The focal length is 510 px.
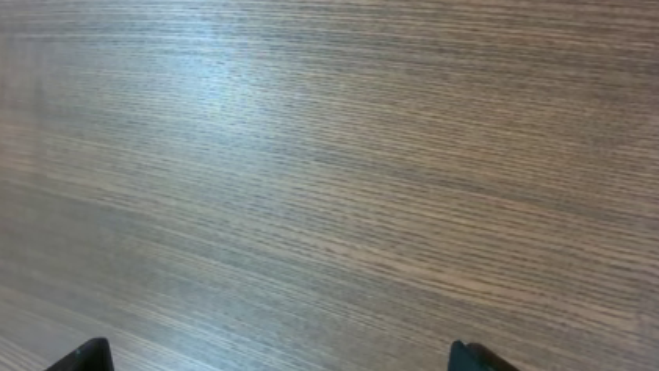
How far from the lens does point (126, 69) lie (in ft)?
1.006

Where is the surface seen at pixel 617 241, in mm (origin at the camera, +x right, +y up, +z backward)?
(122, -24, -224)

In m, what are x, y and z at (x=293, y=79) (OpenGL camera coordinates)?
(-0.020, 0.057, -0.269)

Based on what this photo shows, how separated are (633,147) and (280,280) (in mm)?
178

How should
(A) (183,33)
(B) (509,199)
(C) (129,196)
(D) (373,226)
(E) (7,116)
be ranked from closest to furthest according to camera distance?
(B) (509,199) < (D) (373,226) < (A) (183,33) < (C) (129,196) < (E) (7,116)

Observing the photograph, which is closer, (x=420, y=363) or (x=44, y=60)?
(x=420, y=363)

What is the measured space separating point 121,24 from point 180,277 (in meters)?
0.162

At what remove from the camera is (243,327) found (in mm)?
290

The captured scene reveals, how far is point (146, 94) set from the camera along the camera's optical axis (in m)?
0.303

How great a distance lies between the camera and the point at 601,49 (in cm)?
22.1

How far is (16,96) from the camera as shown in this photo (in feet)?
1.120

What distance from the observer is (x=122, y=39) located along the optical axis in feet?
1.004

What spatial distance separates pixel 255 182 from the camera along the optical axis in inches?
11.07

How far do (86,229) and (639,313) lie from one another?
0.310 metres

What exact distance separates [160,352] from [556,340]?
0.224 m

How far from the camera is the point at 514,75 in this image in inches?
9.18

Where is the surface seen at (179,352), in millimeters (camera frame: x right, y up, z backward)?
(-93, -103, -307)

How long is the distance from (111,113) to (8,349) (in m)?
0.202

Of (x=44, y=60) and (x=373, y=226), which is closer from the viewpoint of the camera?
(x=373, y=226)

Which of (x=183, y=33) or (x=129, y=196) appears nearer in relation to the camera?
(x=183, y=33)

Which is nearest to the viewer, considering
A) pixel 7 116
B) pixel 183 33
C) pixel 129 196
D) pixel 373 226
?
pixel 373 226

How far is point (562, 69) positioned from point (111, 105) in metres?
0.254

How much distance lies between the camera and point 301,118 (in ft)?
0.884
